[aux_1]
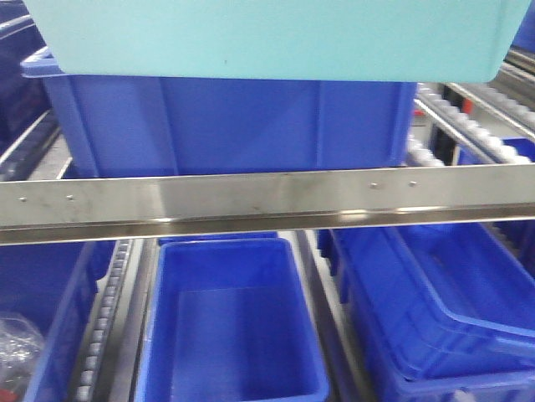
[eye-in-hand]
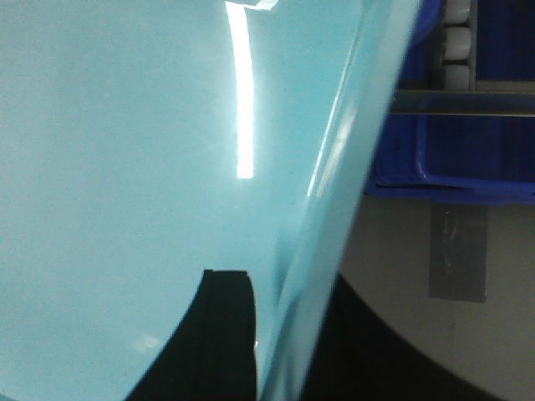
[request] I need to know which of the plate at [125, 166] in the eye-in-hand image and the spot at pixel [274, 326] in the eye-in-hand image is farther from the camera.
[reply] The plate at [125, 166] in the eye-in-hand image lies farther out.
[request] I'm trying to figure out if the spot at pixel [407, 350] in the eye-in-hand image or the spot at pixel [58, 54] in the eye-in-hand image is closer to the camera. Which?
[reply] The spot at pixel [407, 350] in the eye-in-hand image is closer to the camera.
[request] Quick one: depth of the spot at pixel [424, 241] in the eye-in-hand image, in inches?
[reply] Roughly 39in from the viewpoint.
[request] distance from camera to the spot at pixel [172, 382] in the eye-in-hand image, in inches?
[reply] The depth is 3in.
